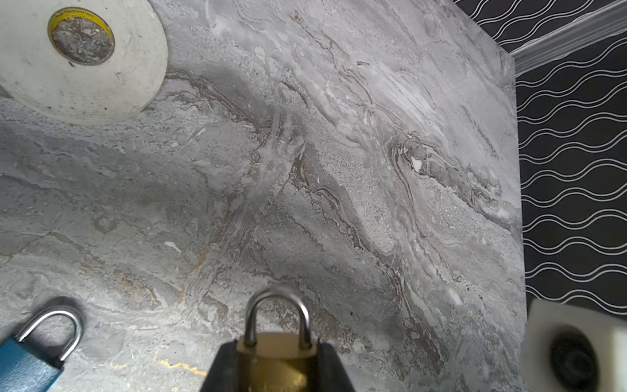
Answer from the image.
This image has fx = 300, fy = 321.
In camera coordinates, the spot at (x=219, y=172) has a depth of 10.1in.
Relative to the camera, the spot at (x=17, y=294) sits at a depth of 6.6in.
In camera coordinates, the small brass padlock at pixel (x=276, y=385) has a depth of 2.9in.
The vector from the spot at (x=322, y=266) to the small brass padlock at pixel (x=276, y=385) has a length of 9.4in.
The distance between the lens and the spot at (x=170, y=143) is 9.2in.
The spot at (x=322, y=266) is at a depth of 12.2in.
